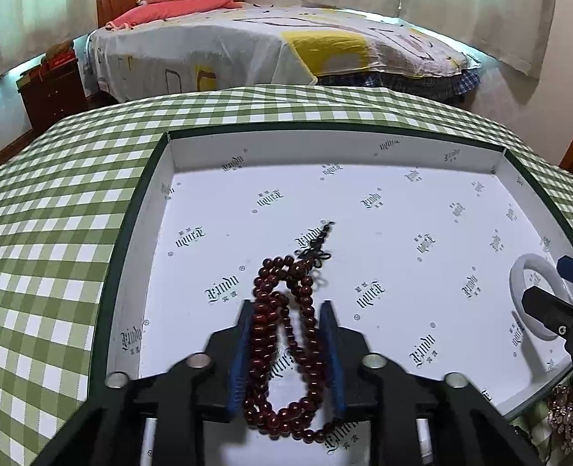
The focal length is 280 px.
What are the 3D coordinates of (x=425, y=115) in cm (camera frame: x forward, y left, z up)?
(36.6, -21.8, 18.6)

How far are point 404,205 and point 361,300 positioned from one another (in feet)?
0.289

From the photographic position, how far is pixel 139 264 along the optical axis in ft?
0.419

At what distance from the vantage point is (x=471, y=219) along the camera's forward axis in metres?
0.183

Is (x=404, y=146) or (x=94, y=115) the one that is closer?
(x=404, y=146)

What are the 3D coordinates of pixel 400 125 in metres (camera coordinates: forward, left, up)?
(0.261, -0.122, 0.115)

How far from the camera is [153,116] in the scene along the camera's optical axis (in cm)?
27.0

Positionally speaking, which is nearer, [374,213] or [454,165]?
[374,213]

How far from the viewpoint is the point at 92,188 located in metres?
0.190

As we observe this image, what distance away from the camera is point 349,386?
0.221 feet

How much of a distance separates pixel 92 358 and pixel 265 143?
17.5 cm

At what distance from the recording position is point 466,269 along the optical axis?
152mm

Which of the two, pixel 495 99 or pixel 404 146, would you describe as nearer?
pixel 404 146

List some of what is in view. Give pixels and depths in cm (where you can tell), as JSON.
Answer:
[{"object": "wide shallow tray", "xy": [139, 239], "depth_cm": 13.2}, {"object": "dark red bead necklace", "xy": [287, 337]}]

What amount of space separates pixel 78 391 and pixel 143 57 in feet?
3.082

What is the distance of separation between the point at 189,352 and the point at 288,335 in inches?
1.85

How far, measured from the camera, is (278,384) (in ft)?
0.348

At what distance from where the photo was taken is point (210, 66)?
482mm
